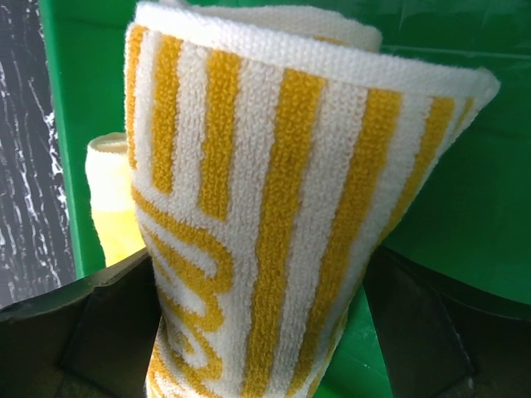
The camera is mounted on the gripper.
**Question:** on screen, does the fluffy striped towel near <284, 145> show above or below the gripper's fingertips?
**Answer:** above

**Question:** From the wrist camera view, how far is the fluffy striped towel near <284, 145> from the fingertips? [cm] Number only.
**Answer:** 8.5

